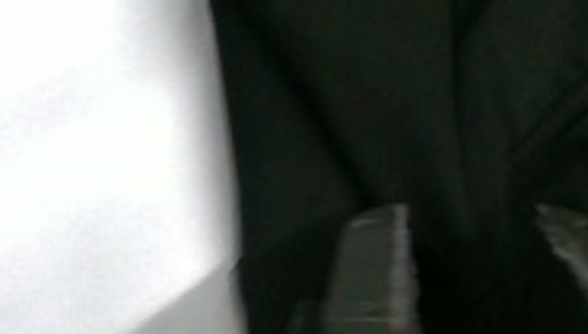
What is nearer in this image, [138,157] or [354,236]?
[354,236]

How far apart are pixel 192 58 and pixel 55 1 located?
0.101 feet

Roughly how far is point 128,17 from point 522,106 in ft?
0.246

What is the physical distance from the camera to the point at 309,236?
100 mm

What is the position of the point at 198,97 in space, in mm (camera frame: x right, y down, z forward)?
(-15, -11, 116)

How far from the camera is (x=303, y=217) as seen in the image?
0.331 ft

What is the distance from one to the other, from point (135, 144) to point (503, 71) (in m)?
0.069

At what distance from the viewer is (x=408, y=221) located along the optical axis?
0.105 metres

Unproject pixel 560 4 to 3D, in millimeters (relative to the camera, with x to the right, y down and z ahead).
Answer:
(59, -36, 148)

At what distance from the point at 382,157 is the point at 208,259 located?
0.100 ft

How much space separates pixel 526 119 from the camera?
0.412 ft

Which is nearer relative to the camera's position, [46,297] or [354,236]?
[354,236]

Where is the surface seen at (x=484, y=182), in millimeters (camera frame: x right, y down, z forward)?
(33, 3, 115)

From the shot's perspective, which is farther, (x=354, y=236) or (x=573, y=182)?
(x=573, y=182)

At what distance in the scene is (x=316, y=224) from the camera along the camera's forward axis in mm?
101

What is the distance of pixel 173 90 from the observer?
0.117 m

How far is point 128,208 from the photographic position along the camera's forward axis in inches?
4.80

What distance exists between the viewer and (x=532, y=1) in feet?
0.472

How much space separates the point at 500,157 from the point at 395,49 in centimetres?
2.6

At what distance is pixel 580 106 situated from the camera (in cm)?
13.3
